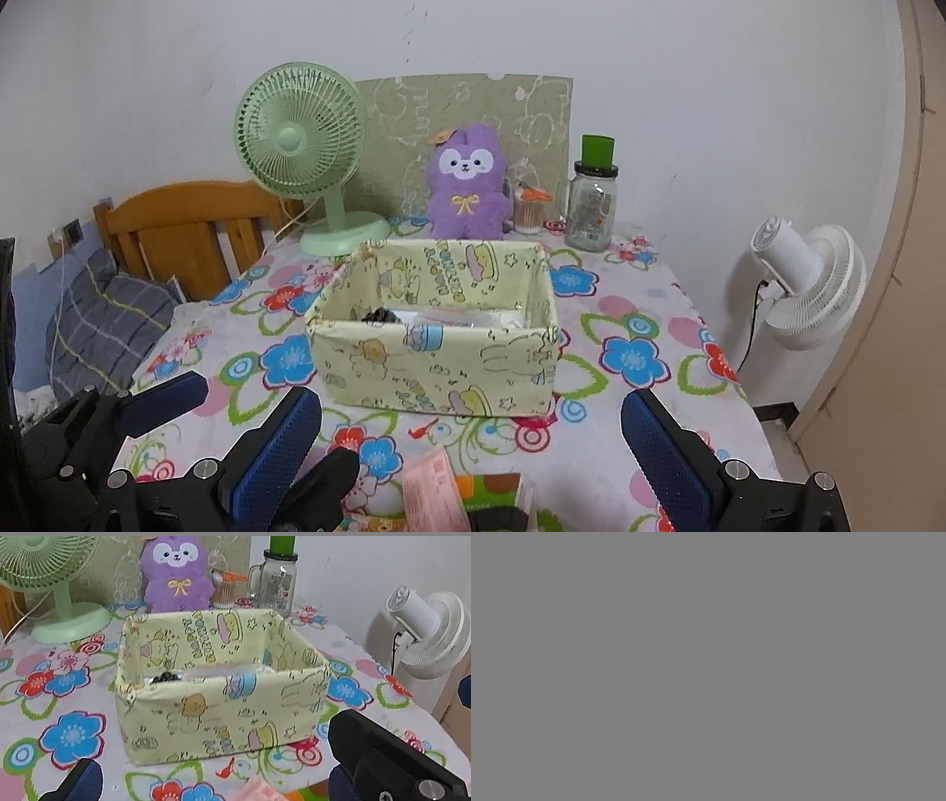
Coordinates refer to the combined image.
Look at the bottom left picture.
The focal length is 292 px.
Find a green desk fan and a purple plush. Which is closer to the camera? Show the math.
Green desk fan: at (39, 548), depth ≈ 35.7 cm
Purple plush: at (177, 574), depth ≈ 54.1 cm
Comparison: 35.7 < 54.1
Answer: green desk fan
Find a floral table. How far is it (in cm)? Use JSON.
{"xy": [30, 719], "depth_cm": 32.4}
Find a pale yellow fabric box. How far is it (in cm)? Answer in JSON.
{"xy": [224, 723], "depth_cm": 26.2}
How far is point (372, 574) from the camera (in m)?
0.750
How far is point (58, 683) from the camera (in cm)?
39.1
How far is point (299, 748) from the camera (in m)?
0.310
